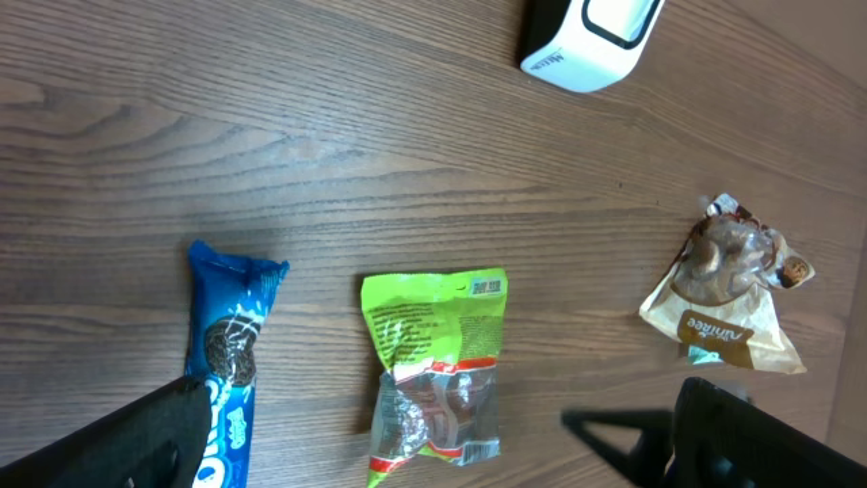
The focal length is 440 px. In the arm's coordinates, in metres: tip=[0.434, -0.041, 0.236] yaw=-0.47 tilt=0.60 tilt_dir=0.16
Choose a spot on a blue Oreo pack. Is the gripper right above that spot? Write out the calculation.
Blue Oreo pack: at (236, 279)
Going straight down, the gripper lands at: (269, 261)
Offset right in the picture: about -0.021 m
Offset up in the picture: about -0.009 m
Picture right, in the arm's axes = (cos(yaw), sin(yaw)) = (cos(-0.47), sin(-0.47)) = (0.892, -0.453)
Picture up, in the arm's axes = (-sin(yaw), cos(yaw)) = (0.453, 0.892)
Move = offset right * picture right + offset up * picture up = -0.021 * (0.892, -0.453) + (-0.009) * (0.453, 0.892) = (-0.023, 0.001) m
Target = tip + move = (0.434, -0.041) + (-0.023, 0.001) = (0.411, -0.040) m
Length of the move = sqrt((-0.023)^2 + 0.001^2) = 0.023 m
Lined up (within 0.02 m)? 0.023 >= 0.02, so no
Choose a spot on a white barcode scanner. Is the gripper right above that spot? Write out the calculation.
White barcode scanner: at (585, 34)
Going straight down, the gripper lands at: (269, 261)
Offset right in the picture: about 0.231 m
Offset up in the picture: about 0.170 m
Picture right, in the arm's axes = (cos(yaw), sin(yaw)) = (cos(-0.47), sin(-0.47)) = (0.892, -0.453)
Picture up, in the arm's axes = (-sin(yaw), cos(yaw)) = (0.453, 0.892)
Move = offset right * picture right + offset up * picture up = 0.231 * (0.892, -0.453) + 0.170 * (0.453, 0.892) = (0.283, 0.047) m
Target = tip + move = (0.434, -0.041) + (0.283, 0.047) = (0.717, 0.006) m
Length of the move = sqrt(0.283^2 + 0.047^2) = 0.287 m
Lined up (within 0.02 m)? 0.287 >= 0.02, so no
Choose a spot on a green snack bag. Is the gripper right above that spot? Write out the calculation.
Green snack bag: at (431, 312)
Going straight down, the gripper lands at: (269, 261)
Offset right in the picture: about 0.130 m
Offset up in the picture: about -0.054 m
Picture right, in the arm's axes = (cos(yaw), sin(yaw)) = (cos(-0.47), sin(-0.47)) = (0.892, -0.453)
Picture up, in the arm's axes = (-sin(yaw), cos(yaw)) = (0.453, 0.892)
Move = offset right * picture right + offset up * picture up = 0.130 * (0.892, -0.453) + (-0.054) * (0.453, 0.892) = (0.091, -0.107) m
Target = tip + move = (0.434, -0.041) + (0.091, -0.107) = (0.525, -0.148) m
Length of the move = sqrt(0.091^2 + (-0.107)^2) = 0.140 m
Lined up (within 0.02 m)? 0.140 >= 0.02, so no
